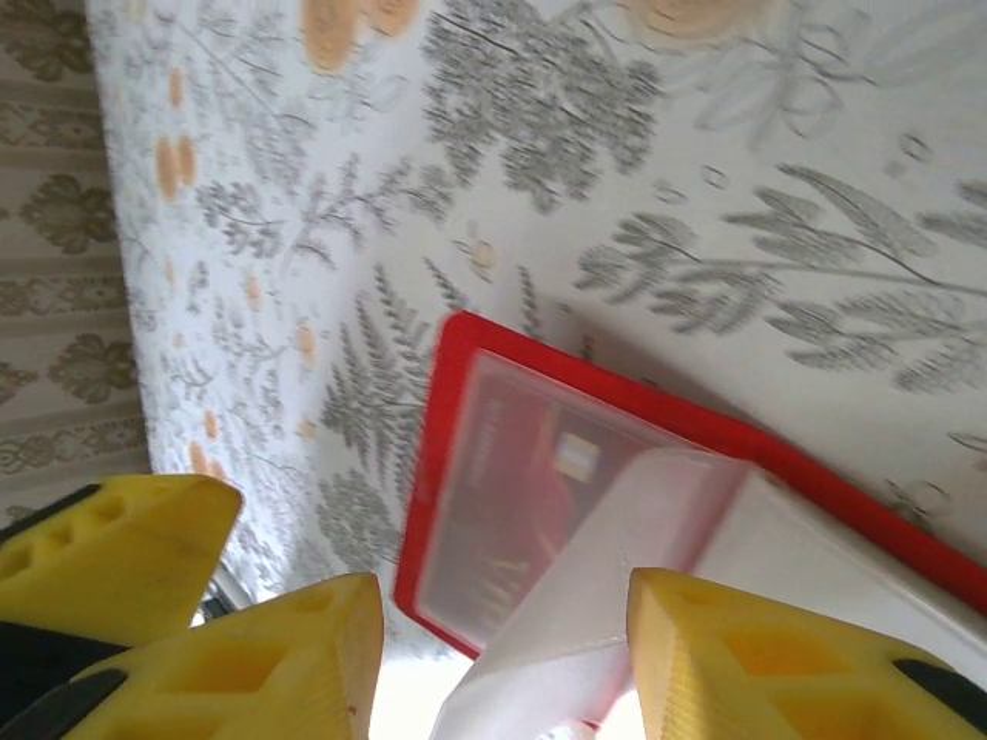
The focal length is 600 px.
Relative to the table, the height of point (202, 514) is 75 mm.
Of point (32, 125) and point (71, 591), point (71, 591) is higher.
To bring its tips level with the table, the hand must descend 63 mm.
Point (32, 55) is 27 mm above the table.
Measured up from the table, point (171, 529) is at 83 mm.
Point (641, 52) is 0 mm above the table.
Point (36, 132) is 33 mm above the table.
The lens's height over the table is 120 mm.
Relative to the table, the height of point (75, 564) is 105 mm.
